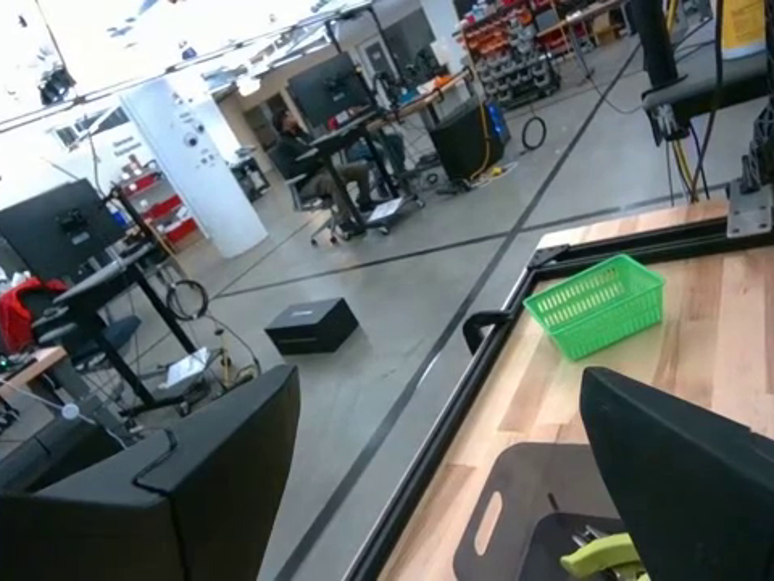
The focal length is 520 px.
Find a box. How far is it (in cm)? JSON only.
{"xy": [312, 328], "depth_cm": 295.2}
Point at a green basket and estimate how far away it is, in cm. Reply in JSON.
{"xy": [605, 317], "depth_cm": 60.7}
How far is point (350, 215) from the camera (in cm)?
429.1
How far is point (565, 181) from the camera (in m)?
3.307
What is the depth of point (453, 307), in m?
2.693
